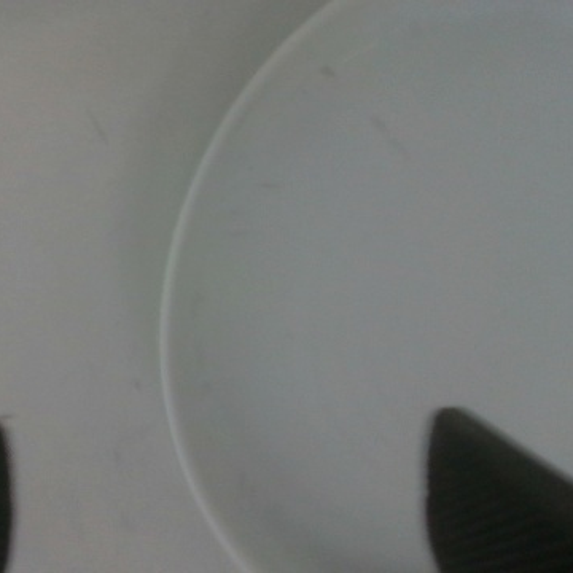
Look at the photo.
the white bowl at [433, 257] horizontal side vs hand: right
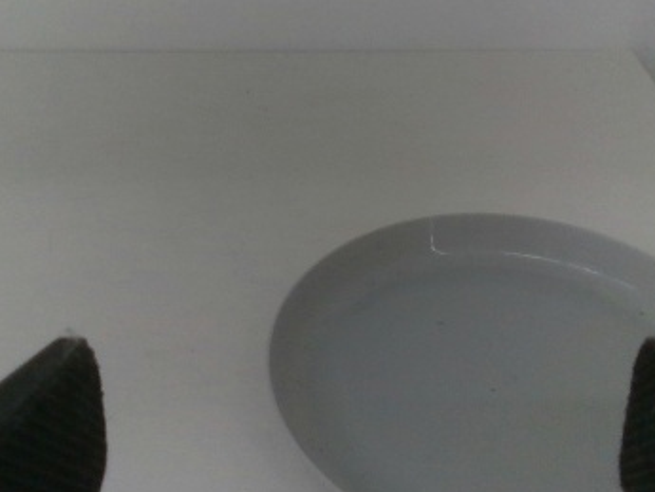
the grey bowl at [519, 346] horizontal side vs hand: right
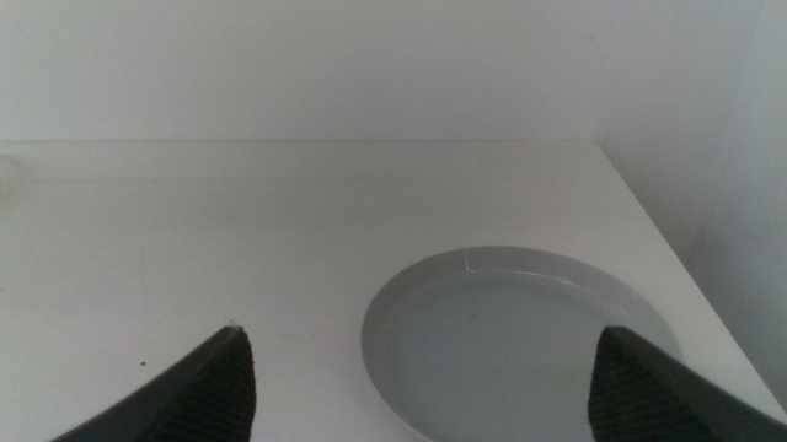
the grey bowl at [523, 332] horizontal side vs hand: right
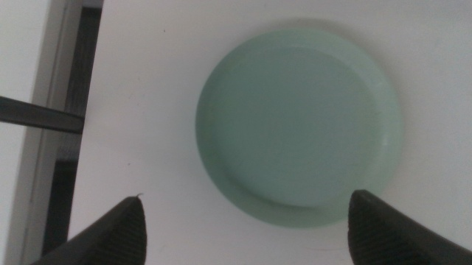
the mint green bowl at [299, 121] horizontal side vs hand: right
